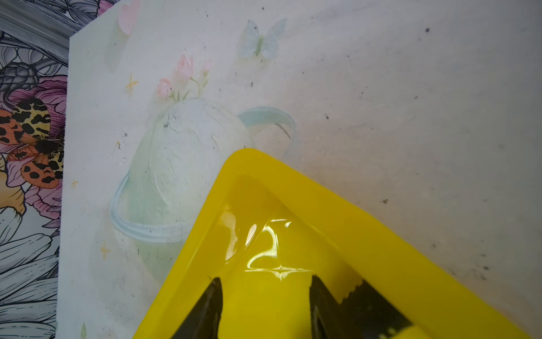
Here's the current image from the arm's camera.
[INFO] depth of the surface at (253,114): 175 millimetres
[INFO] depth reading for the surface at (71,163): 338 millimetres
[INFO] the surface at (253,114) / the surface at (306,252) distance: 119 millimetres
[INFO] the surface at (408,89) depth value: 122 millimetres
